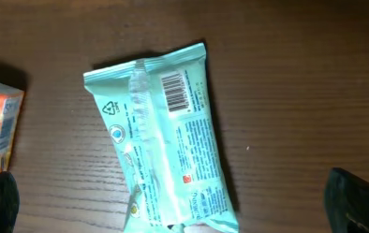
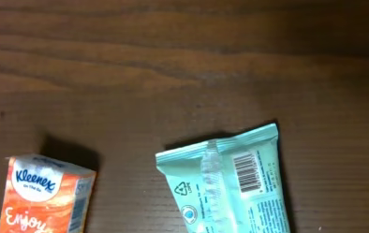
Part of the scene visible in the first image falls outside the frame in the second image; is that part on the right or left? right
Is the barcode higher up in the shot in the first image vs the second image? yes
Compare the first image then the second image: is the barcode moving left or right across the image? right
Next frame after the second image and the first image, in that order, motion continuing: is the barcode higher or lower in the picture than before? higher
